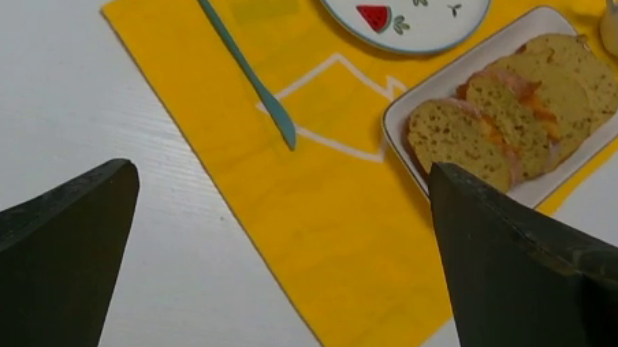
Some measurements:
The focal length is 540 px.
Distance from the end of the fingers to the bread slice seen at <445, 129>, please.
352 mm
